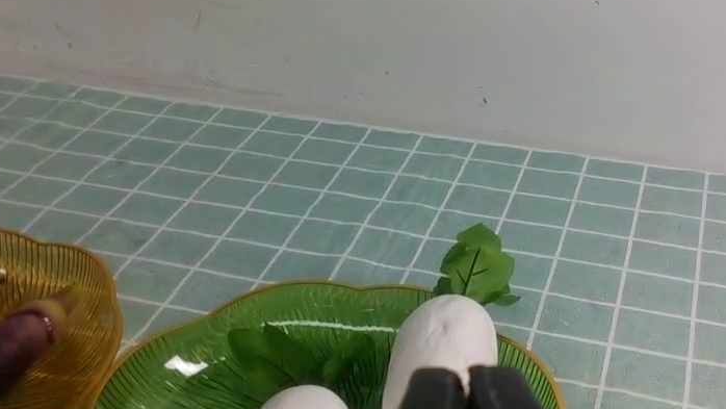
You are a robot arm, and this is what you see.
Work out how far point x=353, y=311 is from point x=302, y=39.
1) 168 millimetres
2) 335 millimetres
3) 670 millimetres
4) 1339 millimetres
2)
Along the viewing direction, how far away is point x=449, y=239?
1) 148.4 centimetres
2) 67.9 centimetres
2)
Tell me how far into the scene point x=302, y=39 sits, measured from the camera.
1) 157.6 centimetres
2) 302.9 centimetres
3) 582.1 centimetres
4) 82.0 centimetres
4)
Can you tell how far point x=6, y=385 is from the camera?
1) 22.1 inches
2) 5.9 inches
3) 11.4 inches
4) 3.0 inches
1)
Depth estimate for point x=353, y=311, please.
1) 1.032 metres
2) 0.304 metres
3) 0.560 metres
3)
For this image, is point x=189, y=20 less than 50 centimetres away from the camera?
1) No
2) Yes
1)
